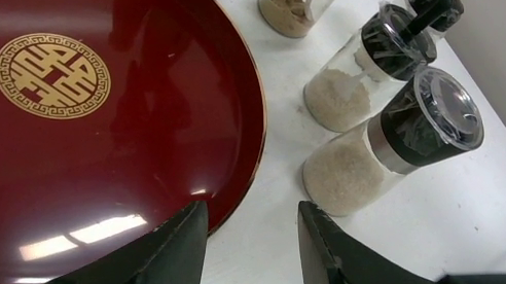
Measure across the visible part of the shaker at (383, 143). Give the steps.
True size ≈ 13.9 cm
Opposite edges: (305, 184), (470, 98)
Size in pixels = √((470 - 305)² + (184 - 98)²) = 186 px
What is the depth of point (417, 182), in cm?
42.7
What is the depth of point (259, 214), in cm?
30.8
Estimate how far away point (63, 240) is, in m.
0.227
